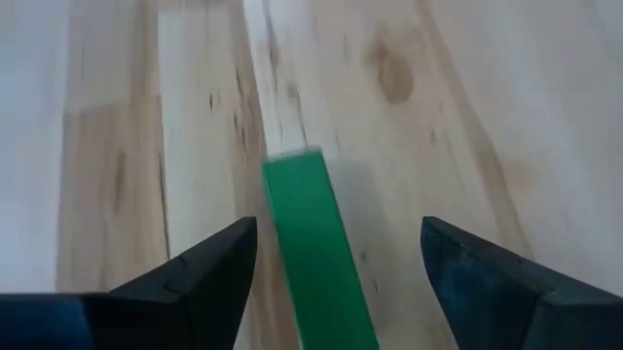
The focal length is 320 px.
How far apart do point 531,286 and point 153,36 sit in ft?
0.588

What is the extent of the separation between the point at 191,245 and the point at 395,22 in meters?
0.145

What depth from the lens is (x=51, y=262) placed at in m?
0.121

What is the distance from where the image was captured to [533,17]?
16.5 centimetres

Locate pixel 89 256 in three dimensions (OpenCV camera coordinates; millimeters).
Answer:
(-88, 31, 122)

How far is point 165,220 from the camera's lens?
12.7 centimetres

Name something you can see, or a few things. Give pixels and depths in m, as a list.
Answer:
- green bar (310, 255): 0.109 m

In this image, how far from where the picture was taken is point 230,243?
0.267 ft

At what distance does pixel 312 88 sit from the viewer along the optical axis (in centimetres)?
14.8

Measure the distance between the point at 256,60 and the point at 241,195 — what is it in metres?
0.067

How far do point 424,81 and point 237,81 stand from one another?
0.294 ft

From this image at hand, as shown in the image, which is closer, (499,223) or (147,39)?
(499,223)

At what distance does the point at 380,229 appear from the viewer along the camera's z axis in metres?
0.129

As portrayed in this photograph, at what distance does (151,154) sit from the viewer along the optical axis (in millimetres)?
136

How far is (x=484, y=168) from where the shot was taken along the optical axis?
0.454 feet

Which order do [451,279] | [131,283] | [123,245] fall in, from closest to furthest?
[131,283] < [451,279] < [123,245]

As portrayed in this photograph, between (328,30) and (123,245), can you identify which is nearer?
(123,245)

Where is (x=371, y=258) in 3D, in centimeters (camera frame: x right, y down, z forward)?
(2.3, 3.2, 12.5)
